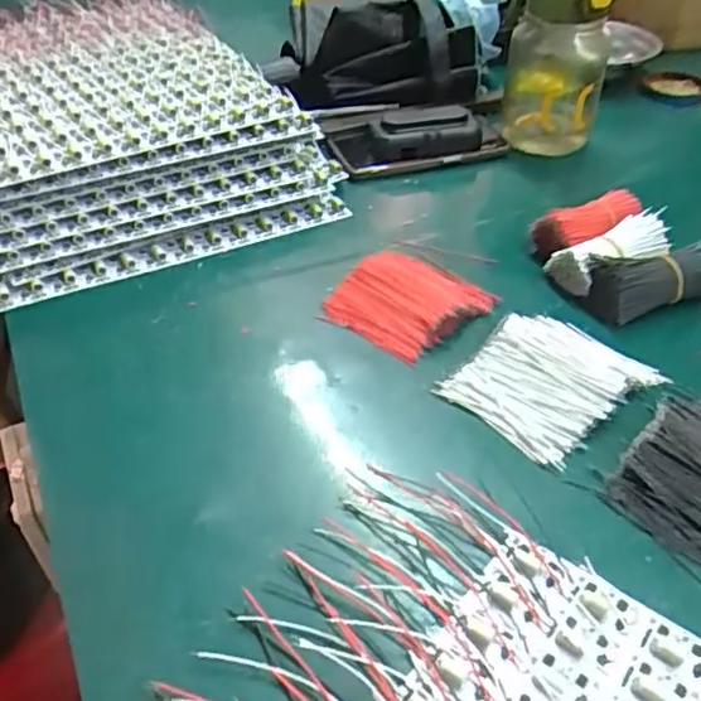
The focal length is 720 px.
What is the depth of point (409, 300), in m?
0.492
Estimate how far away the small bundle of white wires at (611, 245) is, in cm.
52.5
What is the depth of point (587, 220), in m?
0.538
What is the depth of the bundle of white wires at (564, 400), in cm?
44.1
